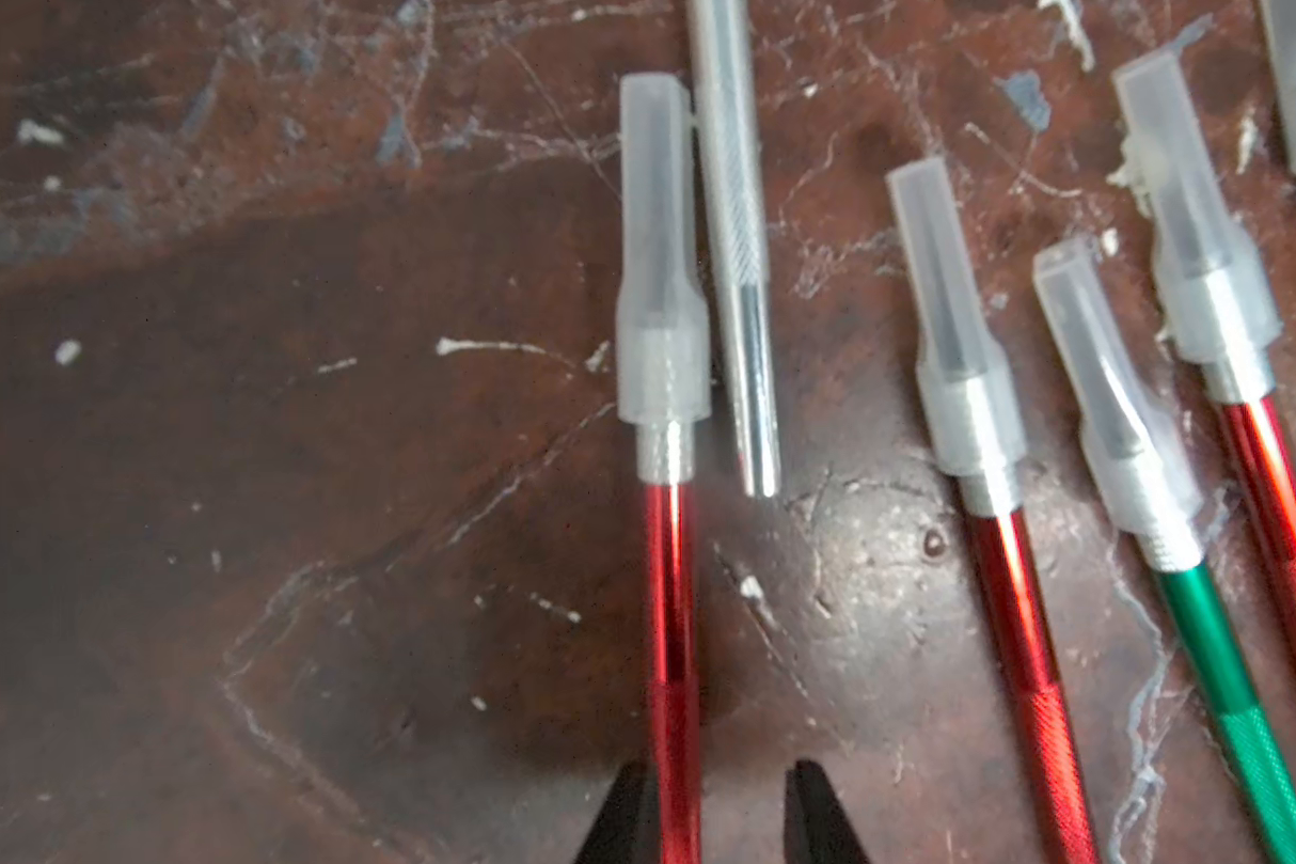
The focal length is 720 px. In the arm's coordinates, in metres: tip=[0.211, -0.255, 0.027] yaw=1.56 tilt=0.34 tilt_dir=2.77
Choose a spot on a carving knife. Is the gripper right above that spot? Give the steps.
Carving knife: at (669, 642)
Spot straight below the gripper: (708, 730)
Error right in the image ≈ -0.006 m
Error up in the image ≈ 0.015 m
Image right, in the arm's axes = (cos(yaw), sin(yaw)) = (cos(1.56), sin(1.56)) = (0.011, 1.000)
Image up, in the arm's axes = (-sin(yaw), cos(yaw)) = (-1.000, 0.011)
Move = error right × image right + error up × image up = -0.006 × (0.011, 1.000) + 0.015 × (-1.000, 0.011) = (-0.015, -0.006) m
New position = tip + move = (0.211, -0.255) + (-0.015, -0.006) = (0.196, -0.261) m
Length of the move = √((-0.015)² + (-0.006)²) = 0.016 m
Lined up (within 0.02 m)? 0.016 < 0.02, so yes
